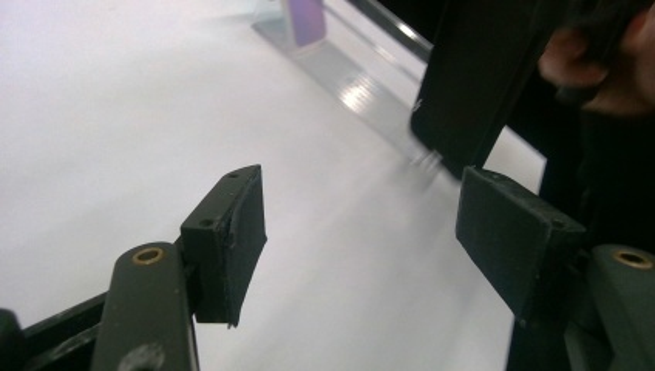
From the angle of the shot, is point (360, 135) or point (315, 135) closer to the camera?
point (315, 135)

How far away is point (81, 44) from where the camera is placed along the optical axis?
0.264 m

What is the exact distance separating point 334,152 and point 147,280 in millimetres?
260

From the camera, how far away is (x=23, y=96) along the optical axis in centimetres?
21.8

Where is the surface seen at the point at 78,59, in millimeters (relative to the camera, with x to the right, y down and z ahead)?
(-191, -96, 254)

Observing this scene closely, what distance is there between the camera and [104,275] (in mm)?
177

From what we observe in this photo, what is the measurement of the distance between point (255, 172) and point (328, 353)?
0.480ft

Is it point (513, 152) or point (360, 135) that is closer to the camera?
point (360, 135)

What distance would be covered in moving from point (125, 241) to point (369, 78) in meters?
0.336

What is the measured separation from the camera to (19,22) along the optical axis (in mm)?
251

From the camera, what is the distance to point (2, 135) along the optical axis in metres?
0.198

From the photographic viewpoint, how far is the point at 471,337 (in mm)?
256

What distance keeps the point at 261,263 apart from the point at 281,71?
0.220m

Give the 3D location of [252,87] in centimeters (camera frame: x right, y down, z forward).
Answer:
(-7.2, -9.4, 32.1)

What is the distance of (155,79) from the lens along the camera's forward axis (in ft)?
0.902

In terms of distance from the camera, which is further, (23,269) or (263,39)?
(263,39)

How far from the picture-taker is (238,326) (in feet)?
0.624

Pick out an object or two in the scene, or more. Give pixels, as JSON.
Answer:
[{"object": "dark case", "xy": [478, 76]}]
